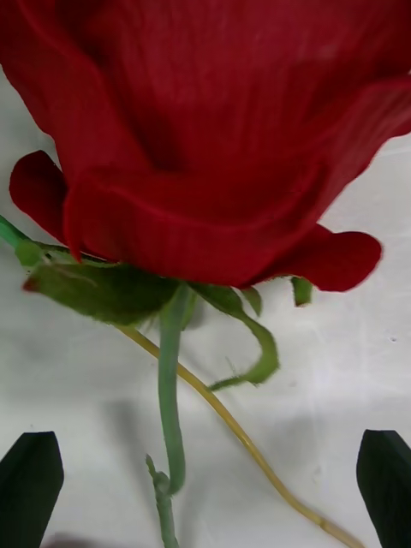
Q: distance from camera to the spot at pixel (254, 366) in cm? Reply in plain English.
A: It's about 12.1 cm away.
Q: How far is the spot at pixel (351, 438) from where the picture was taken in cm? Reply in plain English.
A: I'd estimate 12.8 cm.
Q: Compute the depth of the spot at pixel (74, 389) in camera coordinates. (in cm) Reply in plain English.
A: Somewhere near 12.4 cm.
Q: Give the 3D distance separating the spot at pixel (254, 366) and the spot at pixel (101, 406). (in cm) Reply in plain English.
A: Somewhere around 5.9 cm.
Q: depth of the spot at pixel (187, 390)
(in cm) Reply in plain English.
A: The spot at pixel (187, 390) sits about 12.3 cm away.
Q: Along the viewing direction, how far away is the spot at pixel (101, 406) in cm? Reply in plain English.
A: It's 12.6 cm away.
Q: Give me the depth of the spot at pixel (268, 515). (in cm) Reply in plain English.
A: Depth: 13.8 cm.
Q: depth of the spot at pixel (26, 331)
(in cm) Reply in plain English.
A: Estimated at 11.9 cm.
